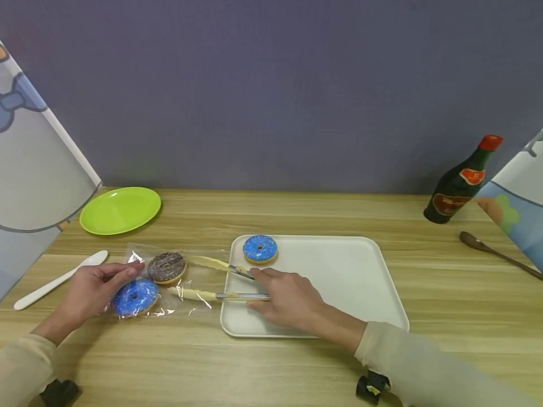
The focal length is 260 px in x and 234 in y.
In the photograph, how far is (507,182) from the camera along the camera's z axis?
1.960 ft

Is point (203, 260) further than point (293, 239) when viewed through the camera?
No

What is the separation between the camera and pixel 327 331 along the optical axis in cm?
34.3

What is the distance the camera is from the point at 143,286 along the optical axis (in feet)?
1.43

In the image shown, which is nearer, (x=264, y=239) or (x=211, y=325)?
(x=211, y=325)

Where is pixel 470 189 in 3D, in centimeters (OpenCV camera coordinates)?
(41.2, -3.3, 53.3)

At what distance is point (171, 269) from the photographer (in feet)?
1.52

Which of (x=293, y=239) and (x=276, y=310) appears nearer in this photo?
(x=276, y=310)

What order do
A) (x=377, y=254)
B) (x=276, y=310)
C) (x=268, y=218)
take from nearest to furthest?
(x=276, y=310) → (x=377, y=254) → (x=268, y=218)

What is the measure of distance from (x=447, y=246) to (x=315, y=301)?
366mm

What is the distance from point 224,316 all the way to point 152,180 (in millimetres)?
429

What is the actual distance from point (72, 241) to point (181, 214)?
22.7 cm

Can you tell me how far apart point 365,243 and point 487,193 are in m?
0.39

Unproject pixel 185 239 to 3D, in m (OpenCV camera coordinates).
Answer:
(-0.186, 0.086, 0.548)

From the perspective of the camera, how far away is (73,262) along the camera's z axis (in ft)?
1.62

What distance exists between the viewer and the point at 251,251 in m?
0.49

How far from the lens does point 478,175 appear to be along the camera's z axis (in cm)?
50.4

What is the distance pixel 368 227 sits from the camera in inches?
23.20

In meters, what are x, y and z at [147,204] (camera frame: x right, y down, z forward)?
(-0.294, 0.002, 0.602)

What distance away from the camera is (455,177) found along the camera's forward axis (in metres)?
0.53

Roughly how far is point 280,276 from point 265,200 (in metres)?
0.29

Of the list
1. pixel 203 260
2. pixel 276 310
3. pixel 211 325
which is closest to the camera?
pixel 276 310

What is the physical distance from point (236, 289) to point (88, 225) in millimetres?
368
